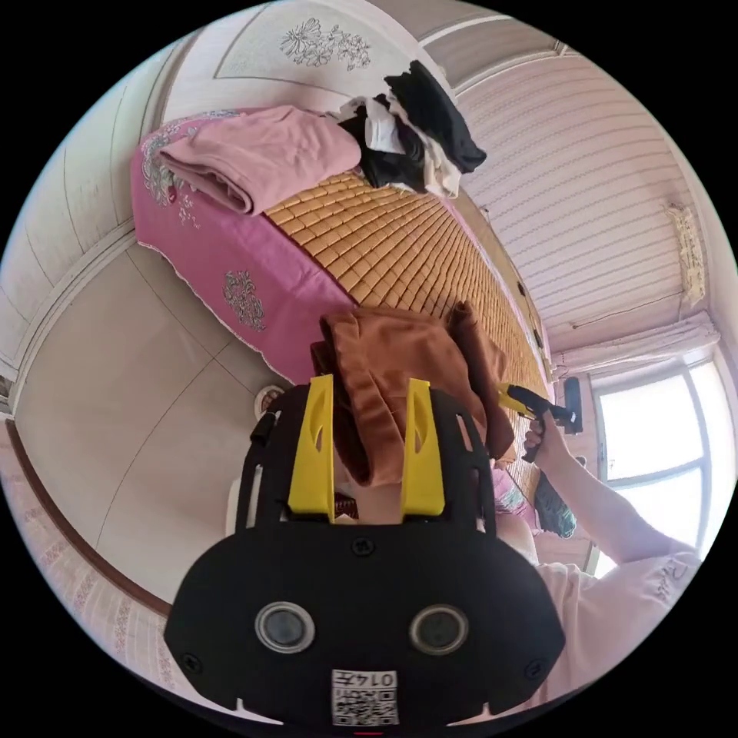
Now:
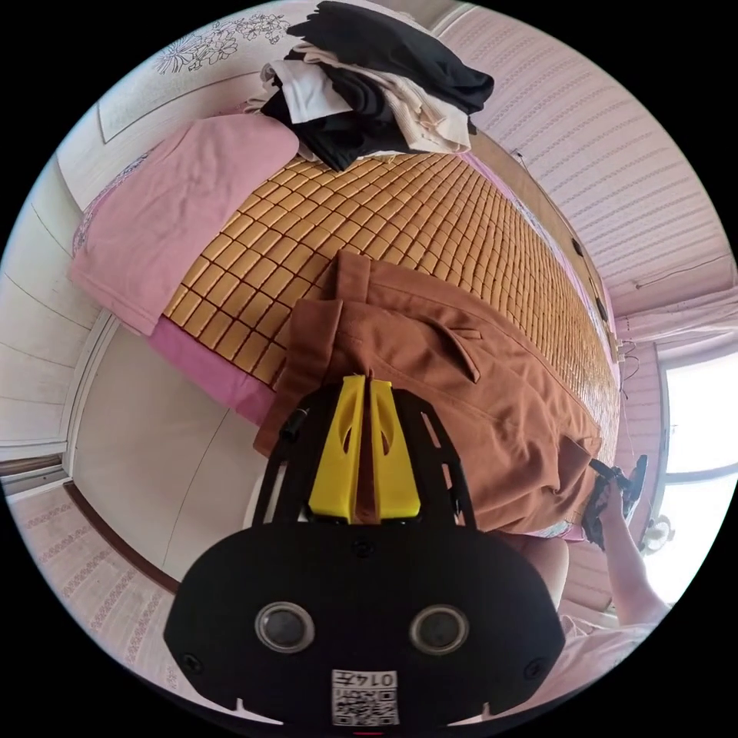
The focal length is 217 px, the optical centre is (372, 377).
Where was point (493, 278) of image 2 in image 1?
[456, 283]
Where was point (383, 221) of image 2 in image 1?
[396, 227]
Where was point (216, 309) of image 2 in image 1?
[302, 228]
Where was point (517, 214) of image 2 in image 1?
[474, 252]
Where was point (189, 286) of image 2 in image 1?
[283, 208]
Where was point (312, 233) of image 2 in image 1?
[359, 216]
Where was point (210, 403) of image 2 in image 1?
[185, 361]
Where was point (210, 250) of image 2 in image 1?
[298, 196]
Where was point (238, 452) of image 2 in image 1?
[205, 416]
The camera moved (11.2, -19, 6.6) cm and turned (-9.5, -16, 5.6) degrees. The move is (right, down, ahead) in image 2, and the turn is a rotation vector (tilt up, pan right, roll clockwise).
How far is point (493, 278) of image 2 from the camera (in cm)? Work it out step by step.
Match in image 1: (456, 283)
Lens distortion: too large to triangulate
Depth ≈ 36.1 cm
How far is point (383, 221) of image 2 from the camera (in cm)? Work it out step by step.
Match in image 1: (396, 227)
Lens distortion: too large to triangulate
Depth ≈ 28.0 cm
